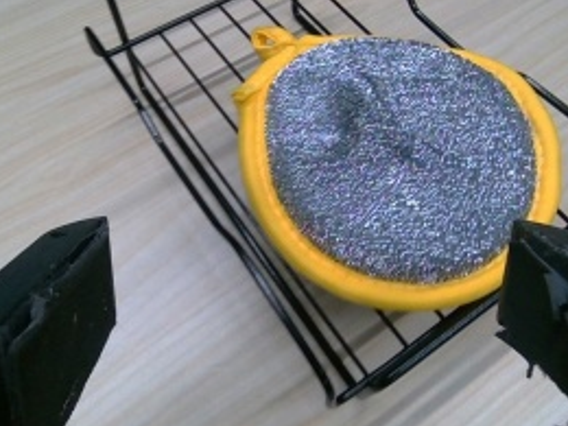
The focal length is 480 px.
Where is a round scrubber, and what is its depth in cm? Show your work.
Location: (400, 149)
Endpoints: (242, 160), (557, 188)
Size in the image = sqrt((557 - 242)^2 + (188 - 160)^2) = 316 px
Real size: about 11.6 cm
Depth = focal length * real size / size in the image = 480 * 11.6 / 316 = 17.6 cm
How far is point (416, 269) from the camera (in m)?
0.160
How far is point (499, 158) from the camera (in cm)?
17.3
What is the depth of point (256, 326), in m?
0.207
